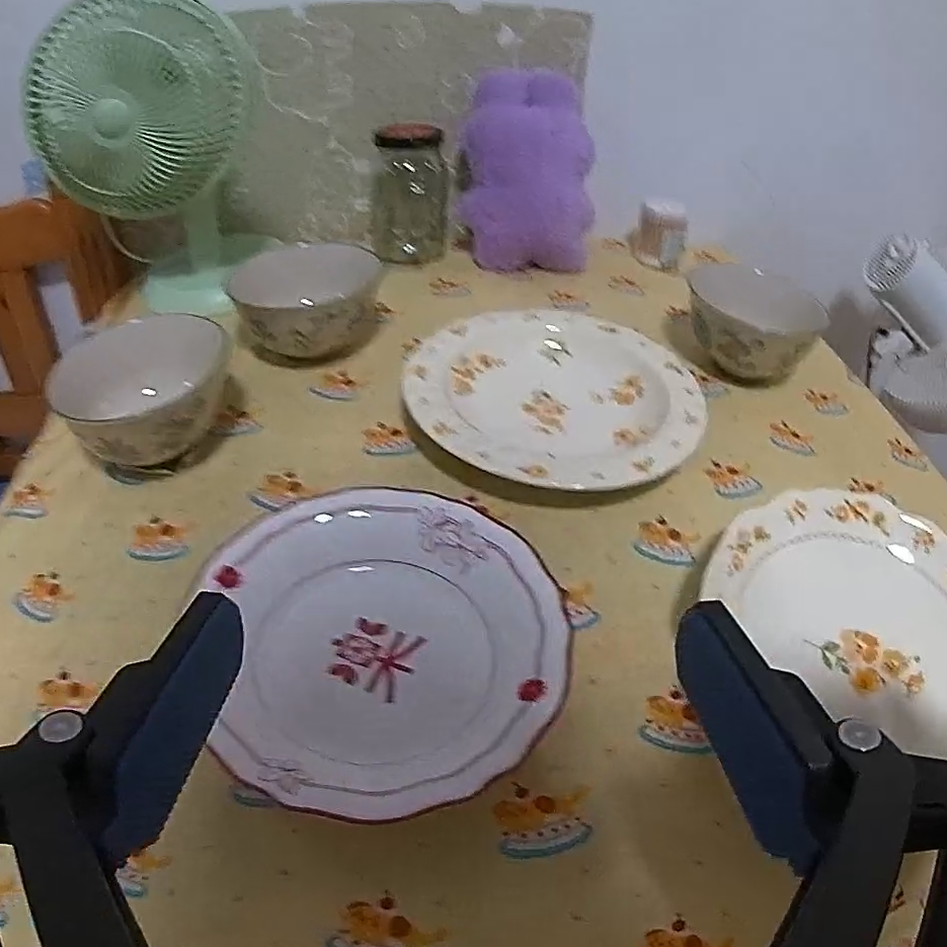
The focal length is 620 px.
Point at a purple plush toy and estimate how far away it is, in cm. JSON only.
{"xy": [527, 170], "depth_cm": 57.8}
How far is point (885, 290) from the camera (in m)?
0.624
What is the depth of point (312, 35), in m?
0.554
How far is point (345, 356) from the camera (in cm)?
49.3
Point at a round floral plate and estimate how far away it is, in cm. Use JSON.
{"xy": [552, 398], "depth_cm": 44.6}
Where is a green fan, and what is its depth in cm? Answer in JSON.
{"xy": [137, 120], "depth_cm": 39.2}
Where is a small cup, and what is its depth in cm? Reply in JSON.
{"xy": [663, 231], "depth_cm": 63.0}
